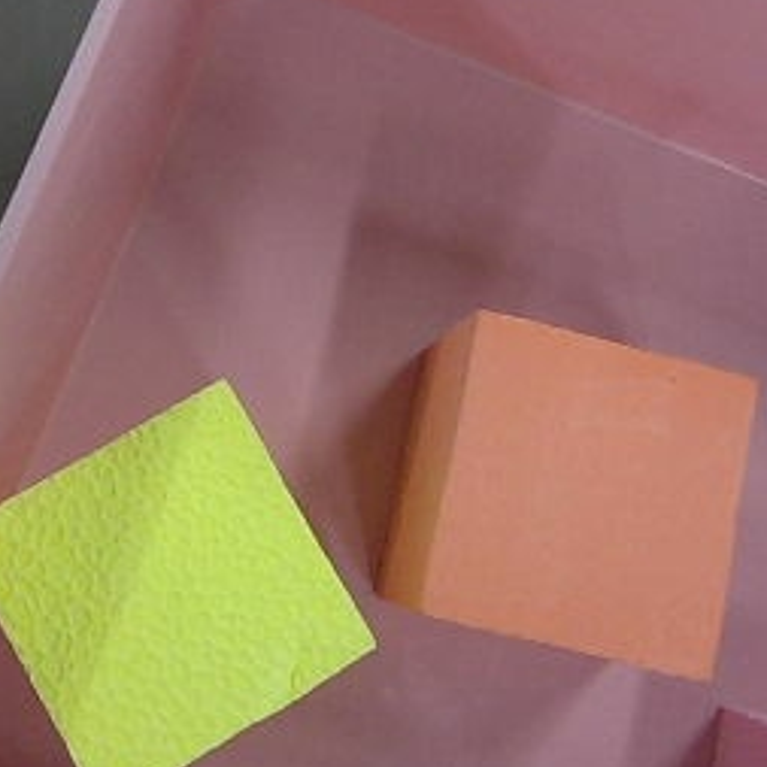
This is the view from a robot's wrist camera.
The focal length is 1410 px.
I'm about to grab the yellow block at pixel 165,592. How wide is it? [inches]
Edge to edge, the yellow block at pixel 165,592 spans 2.4 in.
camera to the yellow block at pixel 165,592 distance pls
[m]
Along the camera's viewing axis, the yellow block at pixel 165,592 is 0.274 m out.
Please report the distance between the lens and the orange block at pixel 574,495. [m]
The distance from the camera to the orange block at pixel 574,495 is 0.285 m.
